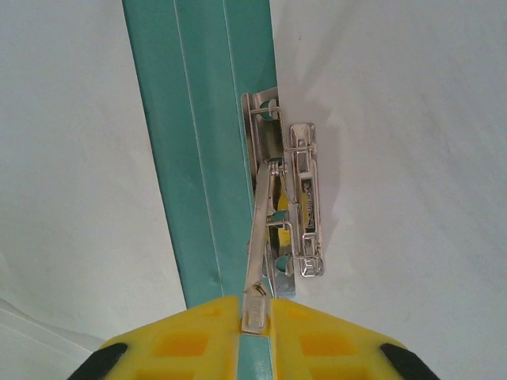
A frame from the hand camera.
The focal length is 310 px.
<question>Down or up in the image: which way moves the gripper toward the open teal-green paper folder @ (198, 158)?</question>
<answer>up</answer>
<question>Taking the metal clip @ (295, 198) as the reference point, is the open teal-green paper folder @ (198, 158) to the right or to the left in the picture?</question>
<answer>left</answer>
<question>Is the gripper's fingertip position short of the metal clip @ (295, 198) after moving 3 in forward?</question>
<answer>no</answer>
